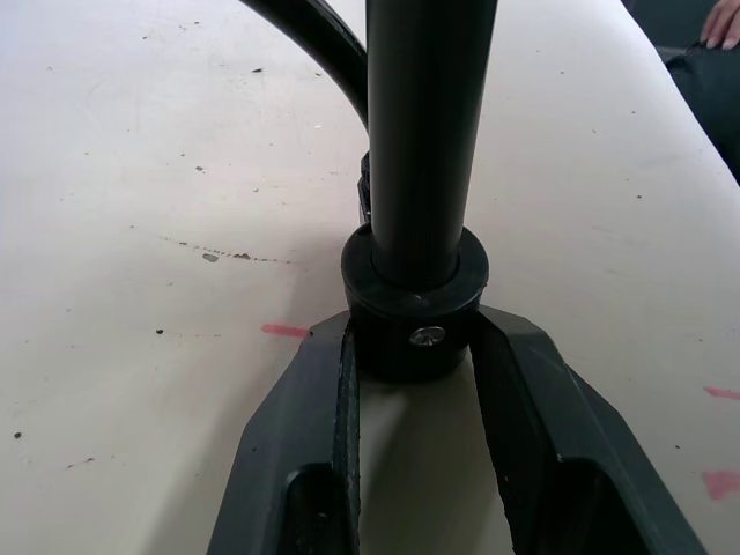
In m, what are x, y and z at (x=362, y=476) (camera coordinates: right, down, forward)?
(-0.002, 0.038, 0.087)

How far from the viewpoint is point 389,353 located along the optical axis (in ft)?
0.28

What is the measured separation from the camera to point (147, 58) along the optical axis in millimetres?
186

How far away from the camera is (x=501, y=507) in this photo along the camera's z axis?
8.3cm

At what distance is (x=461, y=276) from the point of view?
0.274ft

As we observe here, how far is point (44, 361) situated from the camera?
9.9 centimetres

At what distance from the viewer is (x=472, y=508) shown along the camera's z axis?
8.4 cm

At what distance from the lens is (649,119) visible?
6.81 inches

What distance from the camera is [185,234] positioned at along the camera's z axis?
125mm

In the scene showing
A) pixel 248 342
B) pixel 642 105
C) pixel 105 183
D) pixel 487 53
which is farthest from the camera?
pixel 642 105

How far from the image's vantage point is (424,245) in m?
0.08

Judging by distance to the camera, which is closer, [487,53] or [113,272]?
[487,53]

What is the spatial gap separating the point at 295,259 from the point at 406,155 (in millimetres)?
61

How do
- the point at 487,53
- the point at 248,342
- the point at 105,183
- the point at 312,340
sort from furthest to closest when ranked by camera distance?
the point at 105,183, the point at 248,342, the point at 312,340, the point at 487,53

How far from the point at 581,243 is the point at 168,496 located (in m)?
0.12

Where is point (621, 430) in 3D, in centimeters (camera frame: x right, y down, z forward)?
(3.5, 2.2, 6.4)

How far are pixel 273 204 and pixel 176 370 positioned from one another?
56 millimetres

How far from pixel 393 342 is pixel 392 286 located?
1.1 centimetres

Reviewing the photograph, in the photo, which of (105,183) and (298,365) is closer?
(298,365)

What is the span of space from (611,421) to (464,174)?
0.136 feet

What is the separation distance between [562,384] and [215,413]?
0.07 m

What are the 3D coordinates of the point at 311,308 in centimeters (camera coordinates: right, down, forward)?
(-1.5, 0.7, 11.0)

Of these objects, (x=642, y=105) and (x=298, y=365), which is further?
(x=642, y=105)
